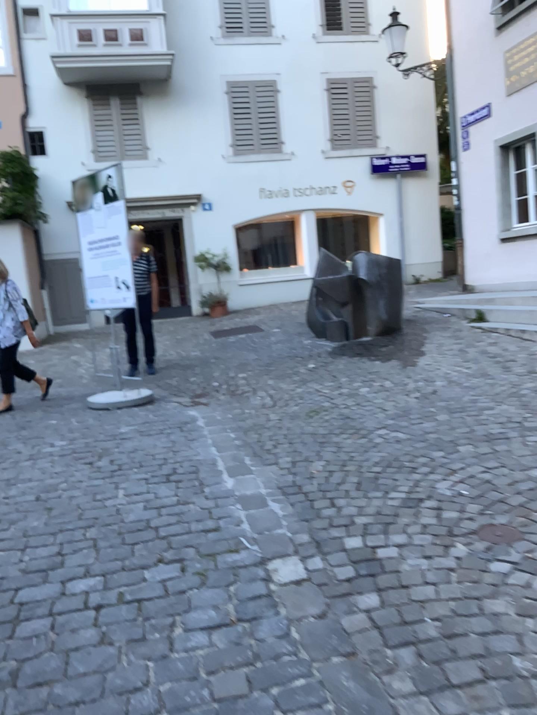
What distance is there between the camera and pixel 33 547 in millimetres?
2848

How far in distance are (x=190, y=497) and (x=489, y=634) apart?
1.81m

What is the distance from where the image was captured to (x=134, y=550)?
274 centimetres

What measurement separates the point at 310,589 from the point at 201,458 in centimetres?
182

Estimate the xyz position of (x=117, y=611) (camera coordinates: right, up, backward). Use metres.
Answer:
(-0.56, -0.99, -2.26)

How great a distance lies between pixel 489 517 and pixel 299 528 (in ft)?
2.82

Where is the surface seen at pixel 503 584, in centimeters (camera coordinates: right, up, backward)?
(85, -84, -216)

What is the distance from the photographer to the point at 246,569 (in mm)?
2498

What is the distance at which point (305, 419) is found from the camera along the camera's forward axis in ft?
15.4

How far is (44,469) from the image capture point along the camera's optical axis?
399 cm

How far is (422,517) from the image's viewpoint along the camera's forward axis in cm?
277

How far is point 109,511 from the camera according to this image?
320 centimetres

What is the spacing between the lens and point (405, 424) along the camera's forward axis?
13.9 ft

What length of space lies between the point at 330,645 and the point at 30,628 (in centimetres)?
111

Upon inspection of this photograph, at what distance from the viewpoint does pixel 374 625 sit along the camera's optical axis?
2.03m

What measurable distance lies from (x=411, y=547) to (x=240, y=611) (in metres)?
0.77

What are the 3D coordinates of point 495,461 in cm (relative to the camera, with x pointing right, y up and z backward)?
(126, -62, -333)
